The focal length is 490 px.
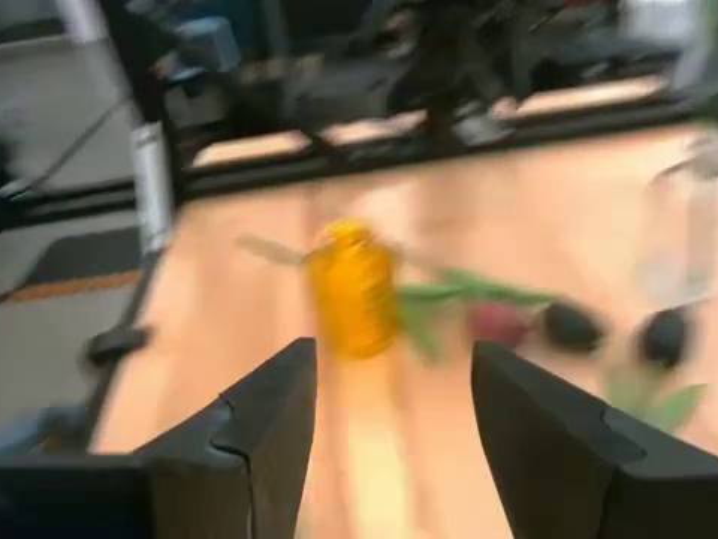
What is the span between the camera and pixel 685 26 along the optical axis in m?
2.338

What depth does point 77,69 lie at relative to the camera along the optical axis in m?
4.672

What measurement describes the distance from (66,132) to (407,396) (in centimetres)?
387.3

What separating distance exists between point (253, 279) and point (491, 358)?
0.412m

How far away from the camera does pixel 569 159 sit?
611 millimetres

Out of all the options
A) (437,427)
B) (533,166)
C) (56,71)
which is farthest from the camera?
(56,71)

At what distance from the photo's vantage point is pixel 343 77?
2.842 m

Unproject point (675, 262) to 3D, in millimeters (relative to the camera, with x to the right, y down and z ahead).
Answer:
(280, -6, 430)

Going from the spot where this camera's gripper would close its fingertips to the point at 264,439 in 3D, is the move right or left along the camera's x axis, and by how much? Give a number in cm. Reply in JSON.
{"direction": "left", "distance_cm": 2.1}

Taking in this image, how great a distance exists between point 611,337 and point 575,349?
0.033 meters

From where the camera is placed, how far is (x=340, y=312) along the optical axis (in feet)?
1.185

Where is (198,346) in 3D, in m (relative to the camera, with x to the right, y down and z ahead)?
(-0.139, 0.067, 0.416)

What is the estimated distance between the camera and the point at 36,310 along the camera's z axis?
0.496 metres

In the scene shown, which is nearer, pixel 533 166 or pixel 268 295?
pixel 268 295

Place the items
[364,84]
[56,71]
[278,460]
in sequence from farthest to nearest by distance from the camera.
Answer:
[56,71] → [364,84] → [278,460]

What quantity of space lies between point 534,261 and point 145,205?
1.439ft

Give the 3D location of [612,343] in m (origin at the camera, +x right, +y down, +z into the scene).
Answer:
(0.191, 0.056, 0.366)

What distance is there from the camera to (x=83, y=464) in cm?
3.4

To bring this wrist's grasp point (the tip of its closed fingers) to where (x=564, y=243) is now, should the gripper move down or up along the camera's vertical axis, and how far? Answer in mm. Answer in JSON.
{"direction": "up", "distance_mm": 44}

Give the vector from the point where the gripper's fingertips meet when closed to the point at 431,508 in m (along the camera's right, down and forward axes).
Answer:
(0.034, 0.121, 0.174)

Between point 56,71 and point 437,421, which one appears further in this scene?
point 56,71

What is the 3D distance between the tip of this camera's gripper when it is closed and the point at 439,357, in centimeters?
27.6

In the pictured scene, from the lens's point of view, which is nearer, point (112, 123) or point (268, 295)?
point (268, 295)

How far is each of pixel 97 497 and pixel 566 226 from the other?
51.9 centimetres

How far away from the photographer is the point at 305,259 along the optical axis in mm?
501

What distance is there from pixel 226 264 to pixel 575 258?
1.139 feet

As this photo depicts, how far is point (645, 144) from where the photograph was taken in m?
0.620
